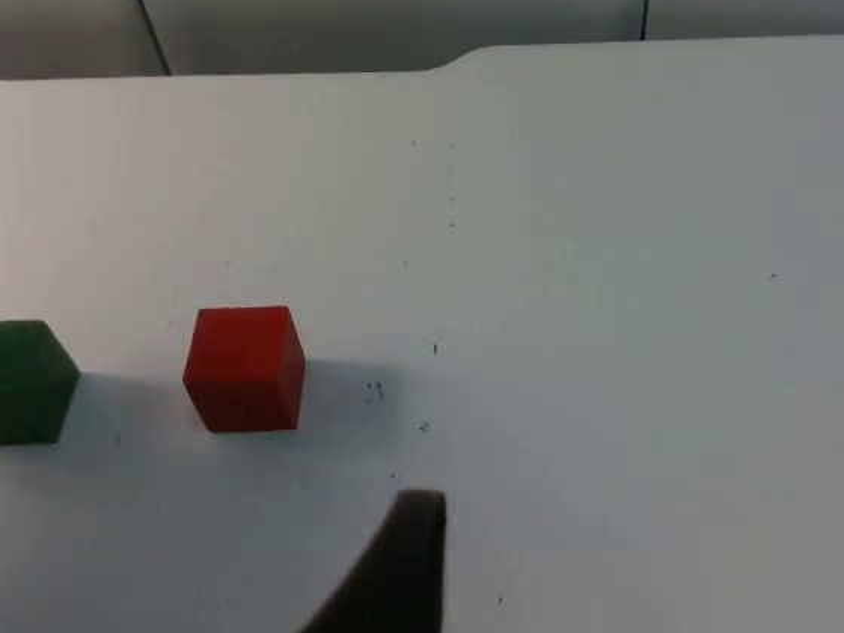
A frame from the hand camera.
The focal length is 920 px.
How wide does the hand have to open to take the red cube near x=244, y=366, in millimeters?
About 66 mm.

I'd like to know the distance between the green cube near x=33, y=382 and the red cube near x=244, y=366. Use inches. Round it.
roughly 4 in

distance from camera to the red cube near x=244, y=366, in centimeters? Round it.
Approximately 48 cm.

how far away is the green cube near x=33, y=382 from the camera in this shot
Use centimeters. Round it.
It's about 49 cm away.

